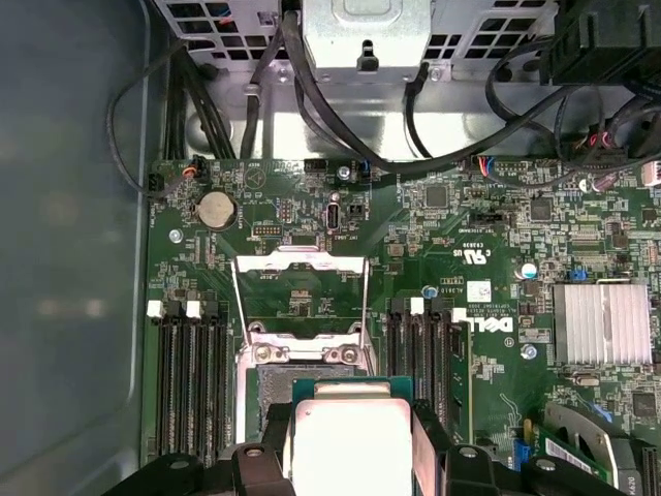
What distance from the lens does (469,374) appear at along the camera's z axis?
18.8 centimetres

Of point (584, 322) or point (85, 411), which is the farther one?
point (584, 322)

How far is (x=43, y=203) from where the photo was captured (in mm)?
152

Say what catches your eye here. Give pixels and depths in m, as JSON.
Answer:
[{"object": "cpu cover", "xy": [328, 264], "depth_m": 0.225}]

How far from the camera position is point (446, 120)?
24.7 cm

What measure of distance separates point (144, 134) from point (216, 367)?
0.135 m

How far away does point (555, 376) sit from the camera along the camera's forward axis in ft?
0.721

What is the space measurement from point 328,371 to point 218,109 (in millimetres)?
171

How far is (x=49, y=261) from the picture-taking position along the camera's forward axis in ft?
0.510

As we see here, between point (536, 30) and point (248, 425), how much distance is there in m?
0.259

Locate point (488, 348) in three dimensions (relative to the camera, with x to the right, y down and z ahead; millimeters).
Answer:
(87, 52, 222)

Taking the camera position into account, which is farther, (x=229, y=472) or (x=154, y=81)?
(x=154, y=81)

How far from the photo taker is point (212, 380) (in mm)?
221

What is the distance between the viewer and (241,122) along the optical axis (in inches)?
9.96

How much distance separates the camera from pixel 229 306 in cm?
22.7

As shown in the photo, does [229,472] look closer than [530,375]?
Yes

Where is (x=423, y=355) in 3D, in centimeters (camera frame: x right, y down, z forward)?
(5.1, 5.5, 21.8)

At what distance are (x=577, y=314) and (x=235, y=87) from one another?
23.5 cm
